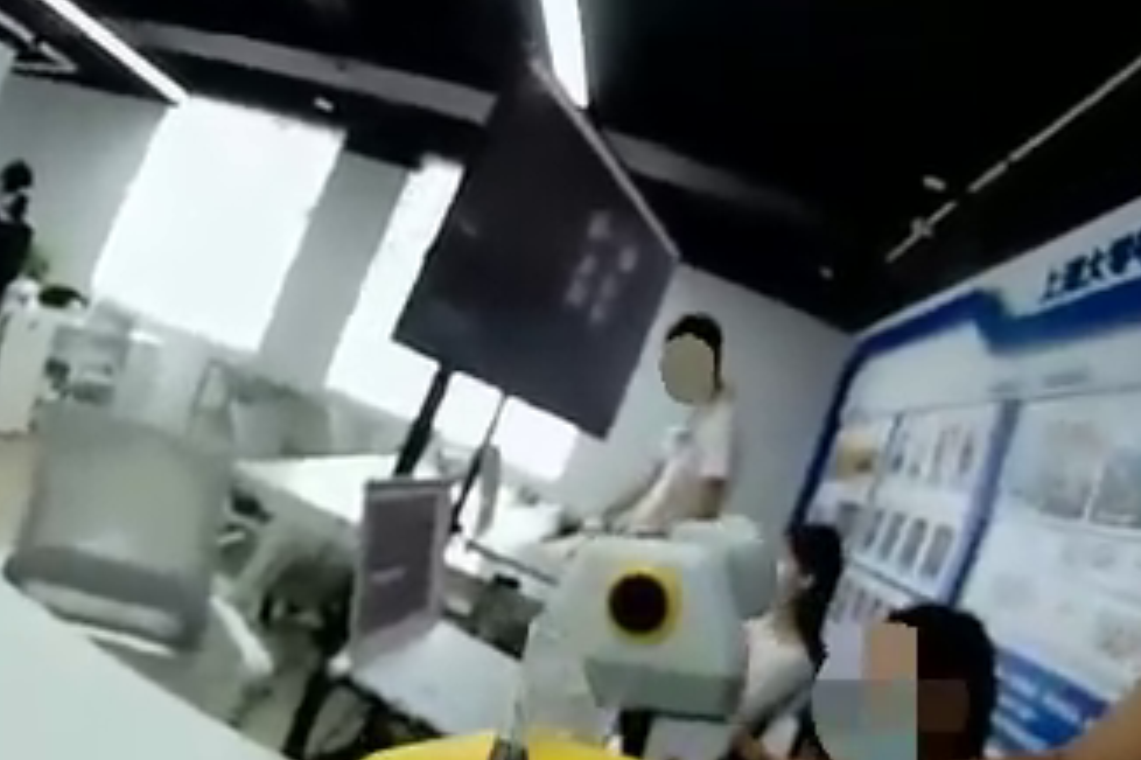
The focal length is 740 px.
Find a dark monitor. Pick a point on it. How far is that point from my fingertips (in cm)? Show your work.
Where the fingertips would meet: pixel (497, 676), depth ≈ 12.4 cm
Dark monitor: pixel (547, 264), depth ≈ 91.4 cm
Ahead = object depth - fingertip depth = 91.4 - 12.4 = 79.0 cm
Right of the fingertips ≈ 4.8 cm
Down from the fingertips ≈ -20.7 cm
Total distance = √(ahead² + right² + down²) = √(79.0² + 4.8² + (-20.7)²) = 81.8 cm
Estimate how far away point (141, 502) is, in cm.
143.6
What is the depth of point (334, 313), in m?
4.935
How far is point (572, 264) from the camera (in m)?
0.964
